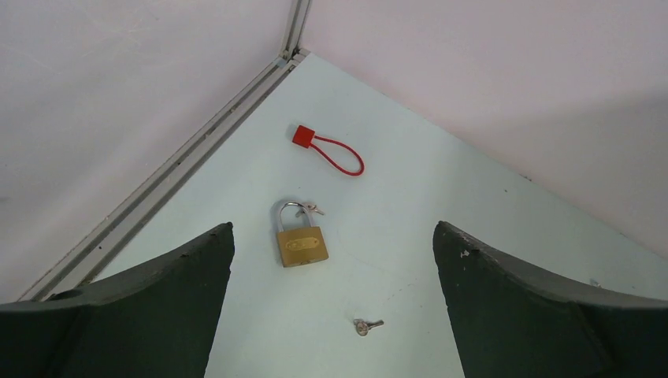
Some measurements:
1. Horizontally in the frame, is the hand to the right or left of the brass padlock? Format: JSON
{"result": "right"}
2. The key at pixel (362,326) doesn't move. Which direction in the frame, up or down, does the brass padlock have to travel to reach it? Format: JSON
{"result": "down"}
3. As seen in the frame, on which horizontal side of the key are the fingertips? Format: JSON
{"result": "left"}
